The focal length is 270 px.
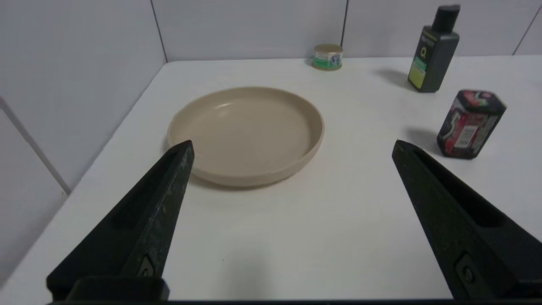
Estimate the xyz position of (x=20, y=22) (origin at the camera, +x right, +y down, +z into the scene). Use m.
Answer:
(-0.244, -0.126, 0.267)

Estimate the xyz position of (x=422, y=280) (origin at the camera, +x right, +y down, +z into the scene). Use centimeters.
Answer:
(13.8, 11.6, 24.2)

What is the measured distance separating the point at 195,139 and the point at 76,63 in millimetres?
175

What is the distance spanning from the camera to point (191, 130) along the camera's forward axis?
16.08 inches

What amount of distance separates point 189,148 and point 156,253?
0.05 m

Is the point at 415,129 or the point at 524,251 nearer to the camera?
the point at 524,251

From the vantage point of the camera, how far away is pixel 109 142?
0.41 m

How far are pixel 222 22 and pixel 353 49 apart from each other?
30.1 cm

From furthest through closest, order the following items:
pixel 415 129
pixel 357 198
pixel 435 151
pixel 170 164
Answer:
pixel 415 129 > pixel 435 151 > pixel 357 198 > pixel 170 164

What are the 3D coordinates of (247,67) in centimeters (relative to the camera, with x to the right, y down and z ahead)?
(-4.5, -18.5, 60.7)

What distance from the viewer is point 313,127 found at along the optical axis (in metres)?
0.39

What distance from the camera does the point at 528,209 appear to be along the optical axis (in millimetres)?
298

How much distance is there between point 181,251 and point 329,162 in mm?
208

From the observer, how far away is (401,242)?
0.889 feet

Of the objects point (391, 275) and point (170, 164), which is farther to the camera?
point (391, 275)

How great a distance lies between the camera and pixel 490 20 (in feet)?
1.90

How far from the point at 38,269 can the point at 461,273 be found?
0.34 metres

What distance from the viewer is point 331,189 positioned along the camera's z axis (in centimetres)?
32.6

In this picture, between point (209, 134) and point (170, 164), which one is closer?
point (170, 164)

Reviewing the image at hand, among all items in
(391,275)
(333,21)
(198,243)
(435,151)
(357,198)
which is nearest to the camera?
(391,275)

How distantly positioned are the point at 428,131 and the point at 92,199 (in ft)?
1.52

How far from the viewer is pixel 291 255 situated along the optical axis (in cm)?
26.4

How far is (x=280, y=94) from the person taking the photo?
0.45 meters
